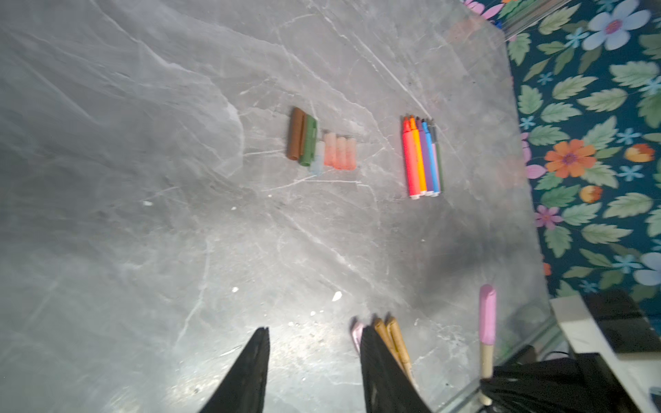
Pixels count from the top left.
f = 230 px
> To aim at the loose pen caps at pixel (331, 153), where should the TCP go, across and up or down? Measure in centimetres. Round it. Write numbers in words.
two centimetres right, two centimetres up
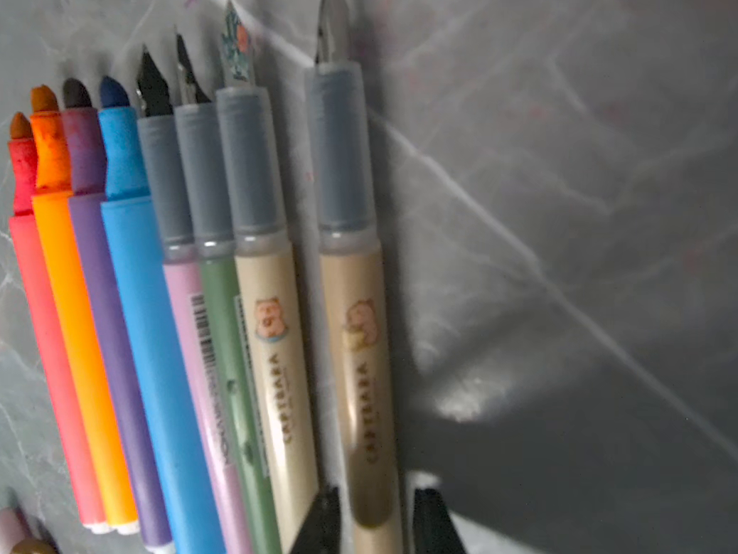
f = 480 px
> To aim at the tan uncapped pen at pixel (356, 302), where should the TCP go, across and up or down? Measure in centimetres. Round it. Write numbers in words.
zero centimetres left, four centimetres up
